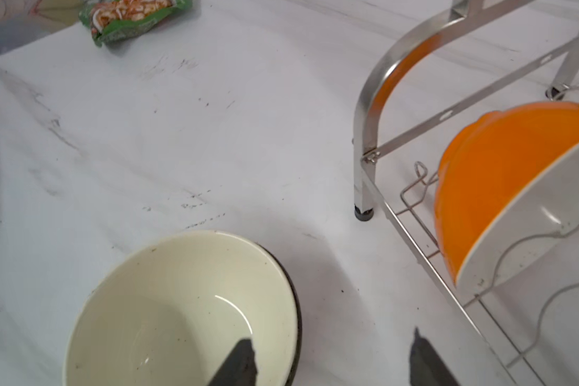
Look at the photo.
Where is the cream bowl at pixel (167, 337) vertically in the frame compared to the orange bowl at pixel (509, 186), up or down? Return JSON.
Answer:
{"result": "down"}
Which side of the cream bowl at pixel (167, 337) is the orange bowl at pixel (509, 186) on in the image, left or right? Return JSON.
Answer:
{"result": "right"}
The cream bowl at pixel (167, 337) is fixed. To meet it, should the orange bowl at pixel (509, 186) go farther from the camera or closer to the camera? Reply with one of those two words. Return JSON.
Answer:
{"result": "farther"}
